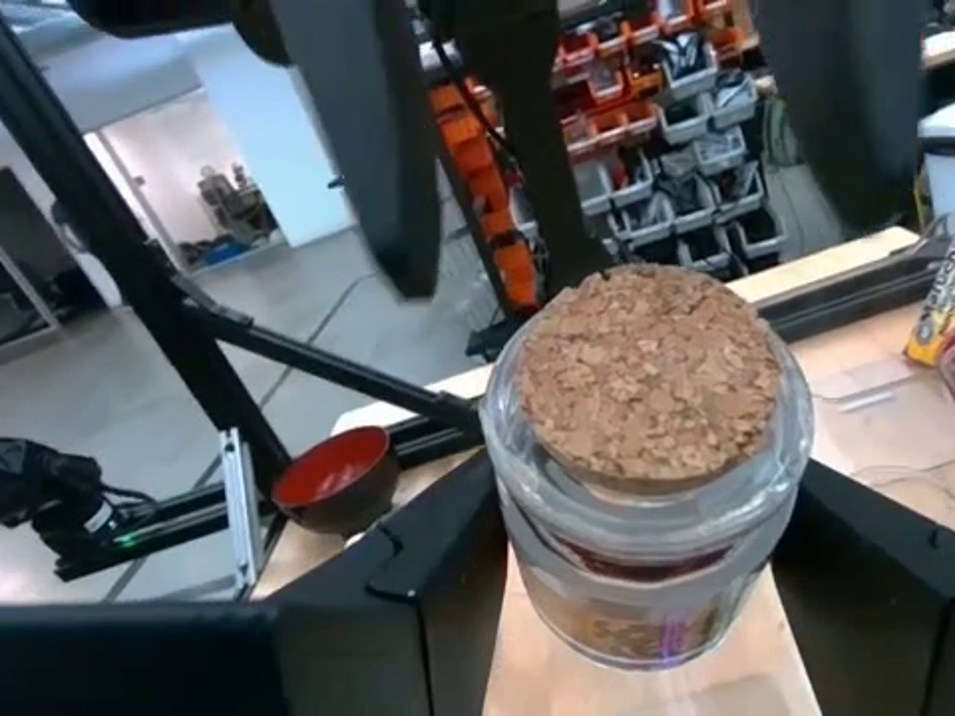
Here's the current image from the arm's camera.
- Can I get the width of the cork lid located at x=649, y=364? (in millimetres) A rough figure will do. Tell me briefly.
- That'd be about 30 millimetres.
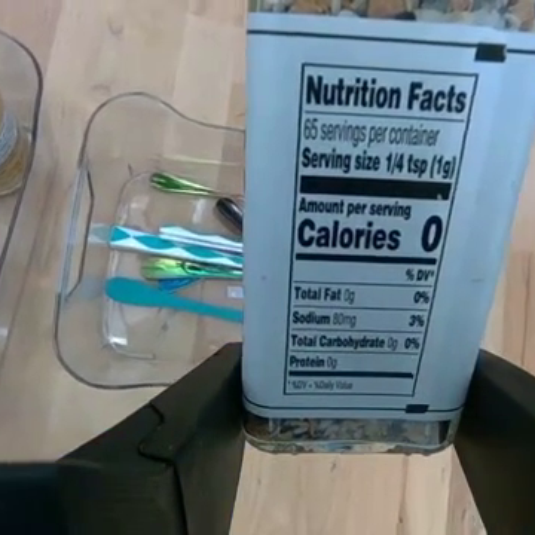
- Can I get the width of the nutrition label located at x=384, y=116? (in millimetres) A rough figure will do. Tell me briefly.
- That'd be about 23 millimetres.
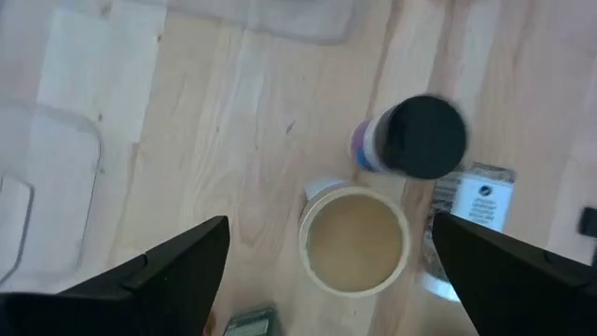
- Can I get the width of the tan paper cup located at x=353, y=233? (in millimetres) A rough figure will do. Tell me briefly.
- That'd be about 56 millimetres.
